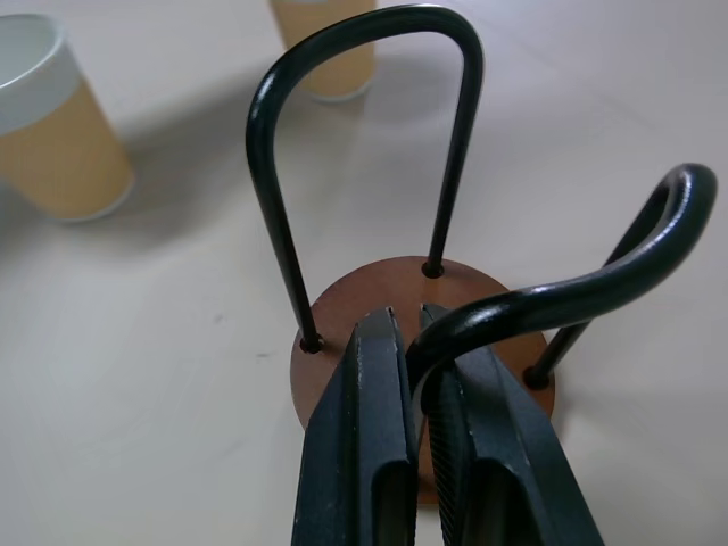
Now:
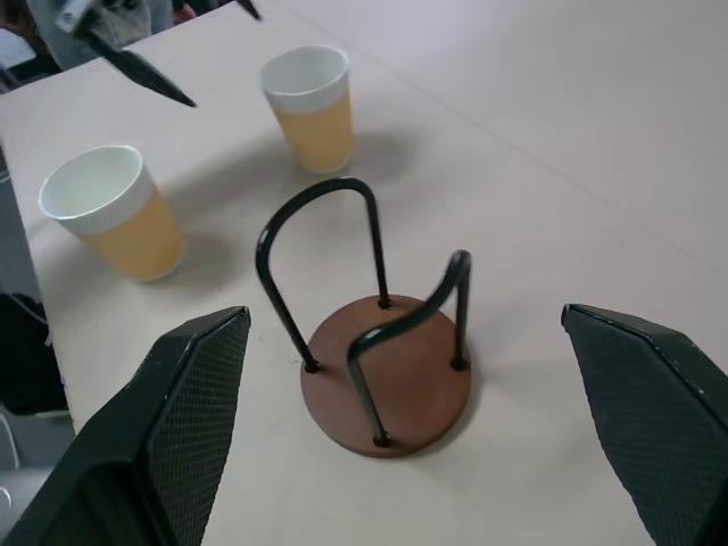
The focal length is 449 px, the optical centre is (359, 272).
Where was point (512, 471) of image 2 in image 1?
out of view
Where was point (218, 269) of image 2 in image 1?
[176, 213]
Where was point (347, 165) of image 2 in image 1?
[364, 93]
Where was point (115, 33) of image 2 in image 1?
out of view
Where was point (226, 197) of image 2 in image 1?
[200, 122]
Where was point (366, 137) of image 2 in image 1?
[391, 63]
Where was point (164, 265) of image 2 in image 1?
[101, 201]
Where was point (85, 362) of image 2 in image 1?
out of view
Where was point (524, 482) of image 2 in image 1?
out of view
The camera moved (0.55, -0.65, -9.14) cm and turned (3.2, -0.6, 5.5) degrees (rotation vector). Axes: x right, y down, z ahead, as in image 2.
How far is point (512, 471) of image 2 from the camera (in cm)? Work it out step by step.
Match in image 1: out of view, so can't triangulate
Depth ~ 23.0 cm
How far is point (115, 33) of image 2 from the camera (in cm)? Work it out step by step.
Match in image 1: out of view, so can't triangulate
Depth ~ 28.0 cm
